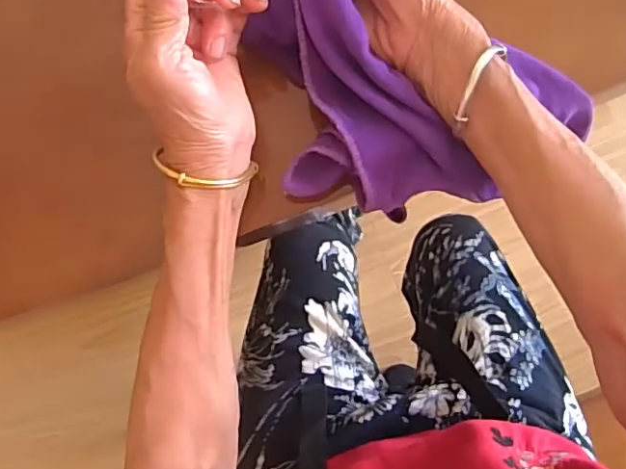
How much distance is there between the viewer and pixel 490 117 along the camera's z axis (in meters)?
0.321

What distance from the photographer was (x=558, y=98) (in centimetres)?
36.7

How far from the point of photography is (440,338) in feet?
1.950

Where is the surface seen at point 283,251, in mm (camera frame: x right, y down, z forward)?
(-31, 18, 625)

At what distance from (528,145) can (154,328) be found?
23.4 centimetres

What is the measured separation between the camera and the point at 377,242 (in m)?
1.076

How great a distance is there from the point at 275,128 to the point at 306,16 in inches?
4.98

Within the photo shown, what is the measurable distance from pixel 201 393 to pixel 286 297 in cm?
26.9

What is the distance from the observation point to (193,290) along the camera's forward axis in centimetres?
33.2

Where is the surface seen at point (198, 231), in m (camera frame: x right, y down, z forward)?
(-0.063, -0.001, 0.326)

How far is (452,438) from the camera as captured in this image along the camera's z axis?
1.305 feet

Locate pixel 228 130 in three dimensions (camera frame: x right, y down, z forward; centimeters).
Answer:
(-4.5, -5.6, 31.8)

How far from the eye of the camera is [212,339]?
34.1cm

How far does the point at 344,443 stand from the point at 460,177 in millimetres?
258

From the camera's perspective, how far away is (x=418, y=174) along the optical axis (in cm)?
36.5

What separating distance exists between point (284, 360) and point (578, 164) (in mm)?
359

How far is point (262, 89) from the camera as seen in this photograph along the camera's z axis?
44.3cm
